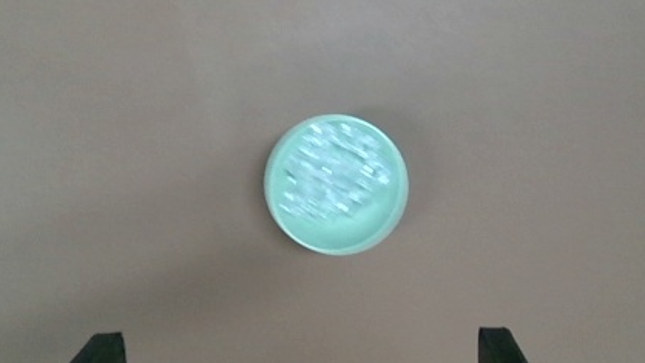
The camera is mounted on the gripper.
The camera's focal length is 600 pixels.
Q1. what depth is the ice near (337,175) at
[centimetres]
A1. 60.5 centimetres

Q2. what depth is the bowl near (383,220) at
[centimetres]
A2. 59.3 centimetres

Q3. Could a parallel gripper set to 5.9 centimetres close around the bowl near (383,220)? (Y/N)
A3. N

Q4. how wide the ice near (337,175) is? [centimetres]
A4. 10.7 centimetres

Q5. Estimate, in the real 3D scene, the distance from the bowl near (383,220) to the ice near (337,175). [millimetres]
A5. 64 millimetres

